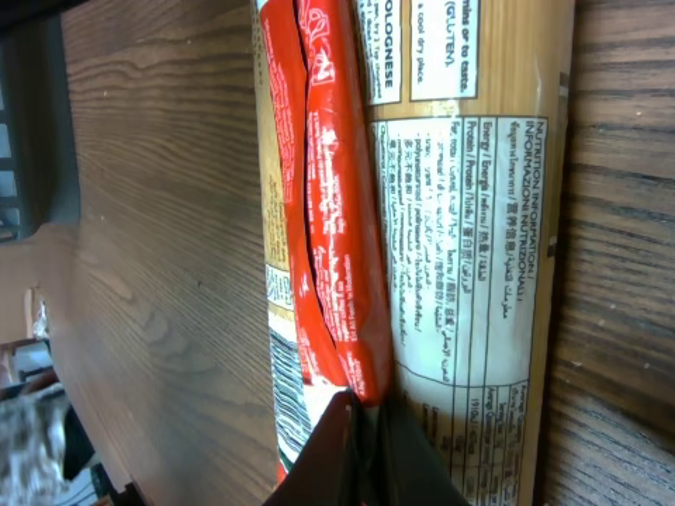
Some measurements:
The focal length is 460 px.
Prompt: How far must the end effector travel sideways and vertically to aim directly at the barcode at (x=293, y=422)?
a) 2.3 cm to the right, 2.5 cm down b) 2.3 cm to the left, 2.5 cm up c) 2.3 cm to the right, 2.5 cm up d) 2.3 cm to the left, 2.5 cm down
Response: d

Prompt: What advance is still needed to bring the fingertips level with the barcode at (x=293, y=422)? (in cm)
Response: 2.3 cm

